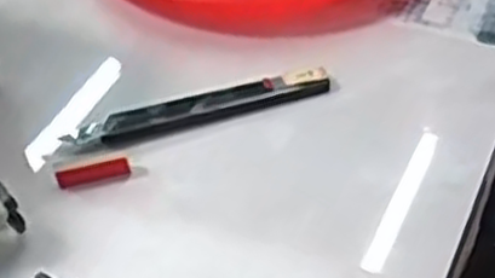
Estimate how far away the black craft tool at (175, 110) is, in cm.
47.4
